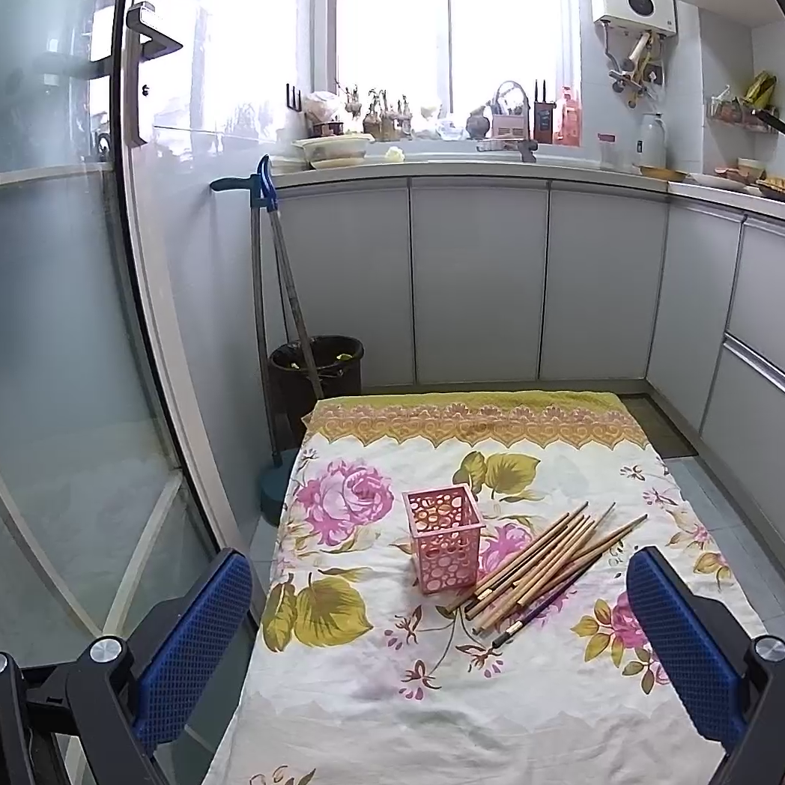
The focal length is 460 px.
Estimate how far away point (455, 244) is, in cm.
124.6
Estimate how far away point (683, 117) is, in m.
1.32
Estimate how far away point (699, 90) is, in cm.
117.0
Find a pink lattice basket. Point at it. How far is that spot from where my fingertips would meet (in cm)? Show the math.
Where the fingertips would meet: at (441, 546), depth ≈ 13.1 cm
Pink lattice basket: at (443, 532), depth ≈ 46.3 cm
Ahead = object depth - fingertip depth = 46.3 - 13.1 = 33.2 cm
Right of the fingertips ≈ 0.2 cm
Down from the fingertips ≈ 7.3 cm
Total distance = √(ahead² + right² + down²) = √(33.2² + 0.2² + 7.3²) = 34.0 cm
